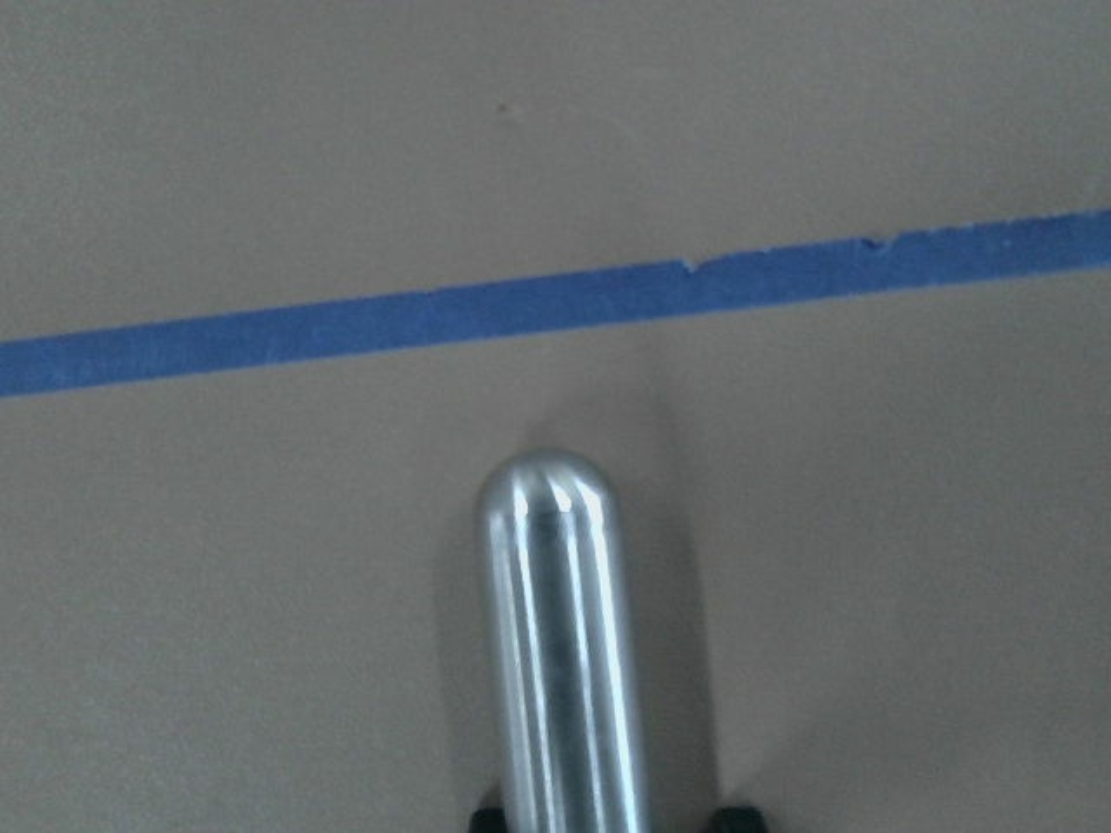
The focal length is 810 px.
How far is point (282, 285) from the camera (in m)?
0.142
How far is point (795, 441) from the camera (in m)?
0.142
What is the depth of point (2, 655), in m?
0.148
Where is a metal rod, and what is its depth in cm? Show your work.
Location: (573, 780)
Edges: (496, 650), (629, 638)
Size in pixels = √((629 − 496)² + (650 − 638)²) = 134 px
True size ≈ 2.3 cm
Distance from the camera = focal length × true size / size in pixels = 810 × 2.3 / 134 = 13.9 cm
